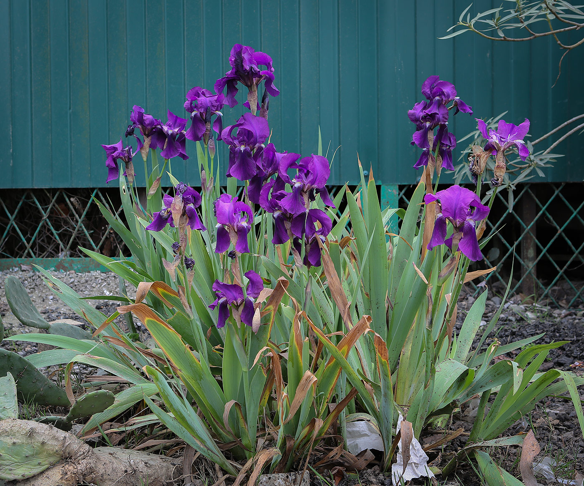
Wider than 46 mm? I mean the crumpled paper near (363, 436).
Options: Yes | No
-> Yes
Guess how far the crumpled paper near (363, 436) is from the lens.
Options: 2013 mm | 3963 mm | 519 mm | 1022 mm
-> 1022 mm
